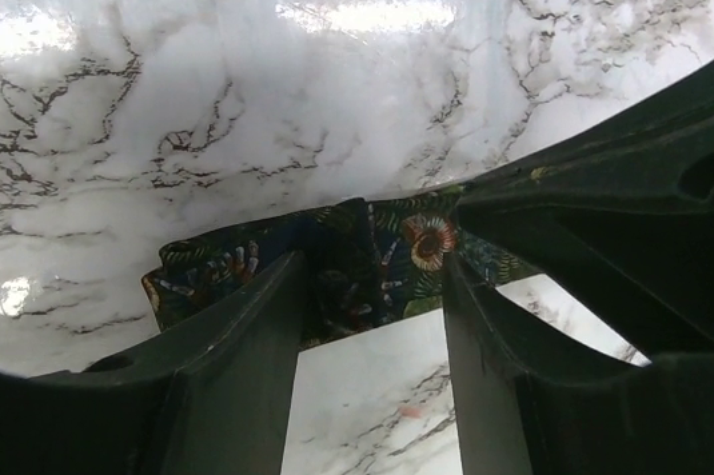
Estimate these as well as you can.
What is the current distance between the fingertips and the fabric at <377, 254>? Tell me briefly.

From the end effector fingertips to the fabric at <377, 254> it is 18 millimeters.

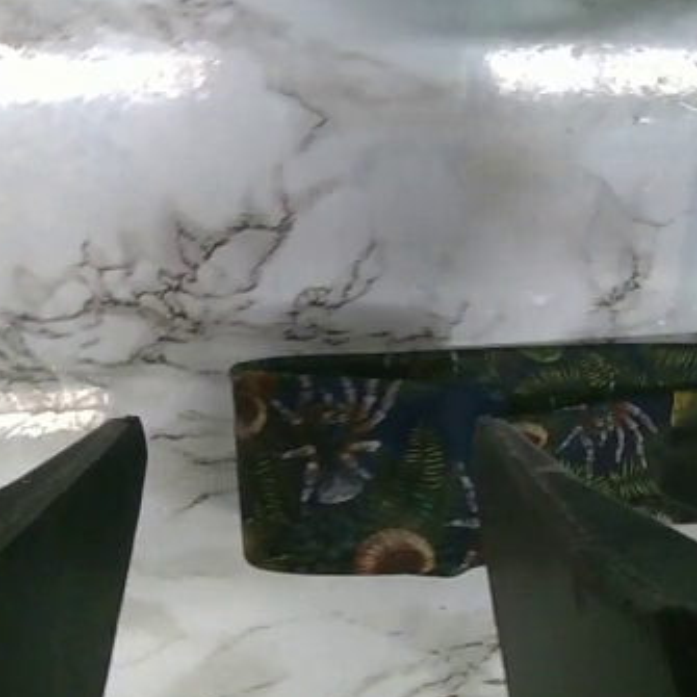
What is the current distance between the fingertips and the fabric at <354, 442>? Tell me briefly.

From the end effector fingertips to the fabric at <354, 442> it is 45 millimeters.

